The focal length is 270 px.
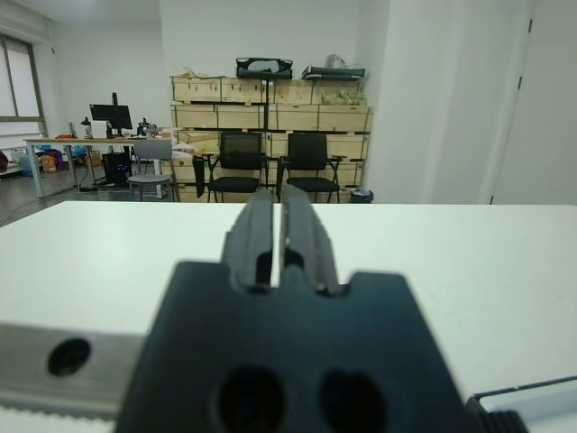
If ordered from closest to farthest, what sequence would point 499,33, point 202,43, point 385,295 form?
point 385,295
point 499,33
point 202,43

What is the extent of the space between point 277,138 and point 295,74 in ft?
2.456

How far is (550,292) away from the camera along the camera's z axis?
1.056 feet

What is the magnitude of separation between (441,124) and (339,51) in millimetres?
1400

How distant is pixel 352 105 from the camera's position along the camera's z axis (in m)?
2.745

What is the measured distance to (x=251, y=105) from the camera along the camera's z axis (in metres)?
2.937

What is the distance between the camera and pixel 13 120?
4093 mm

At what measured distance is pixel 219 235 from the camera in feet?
1.561

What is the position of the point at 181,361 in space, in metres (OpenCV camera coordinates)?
(-0.016, 0.024, 0.045)

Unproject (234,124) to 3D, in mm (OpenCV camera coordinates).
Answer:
(-455, -1064, 3002)

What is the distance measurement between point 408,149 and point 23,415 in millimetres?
2937

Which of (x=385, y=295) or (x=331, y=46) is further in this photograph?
(x=331, y=46)

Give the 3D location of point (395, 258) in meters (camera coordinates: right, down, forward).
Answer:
(0.185, 0.062, 0.409)

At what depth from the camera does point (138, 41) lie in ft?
13.667

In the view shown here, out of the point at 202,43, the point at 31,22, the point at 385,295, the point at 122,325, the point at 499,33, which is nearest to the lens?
the point at 385,295

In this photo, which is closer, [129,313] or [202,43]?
[129,313]

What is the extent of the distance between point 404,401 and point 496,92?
3039 millimetres

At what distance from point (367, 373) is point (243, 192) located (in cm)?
260.6

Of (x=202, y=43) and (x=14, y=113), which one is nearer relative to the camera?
(x=202, y=43)

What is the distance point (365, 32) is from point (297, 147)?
1.378 meters

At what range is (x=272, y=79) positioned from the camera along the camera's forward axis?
9.399 feet

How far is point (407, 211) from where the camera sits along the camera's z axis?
638 mm

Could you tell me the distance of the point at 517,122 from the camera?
2.123m
